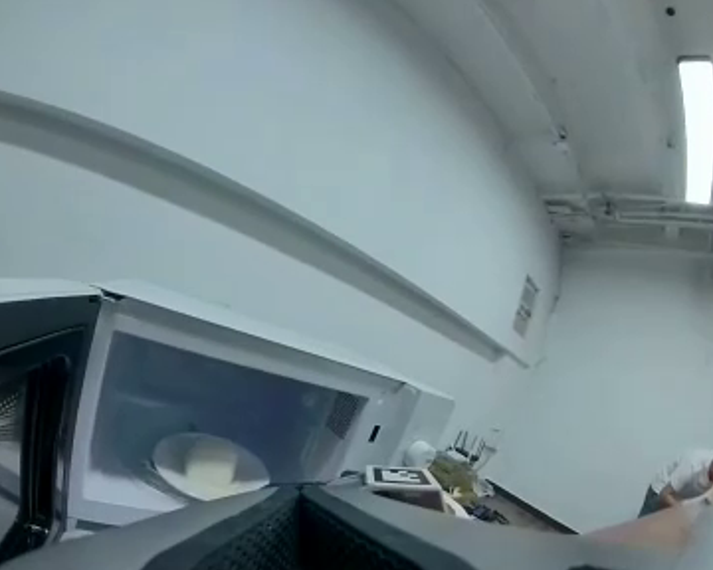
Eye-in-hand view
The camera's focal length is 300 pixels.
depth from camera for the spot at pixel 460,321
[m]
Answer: Roughly 2.25 m.
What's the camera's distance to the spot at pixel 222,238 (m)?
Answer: Somewhere near 1.25 m.
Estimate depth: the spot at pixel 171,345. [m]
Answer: It's roughly 0.22 m from the lens.
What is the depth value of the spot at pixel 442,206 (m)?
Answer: It's roughly 1.92 m from the lens.
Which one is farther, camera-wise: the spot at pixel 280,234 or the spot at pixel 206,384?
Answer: The spot at pixel 280,234 sits farther back.
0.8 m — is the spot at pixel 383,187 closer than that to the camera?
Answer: No.
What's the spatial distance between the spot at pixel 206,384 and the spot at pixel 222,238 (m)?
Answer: Roughly 0.93 m.
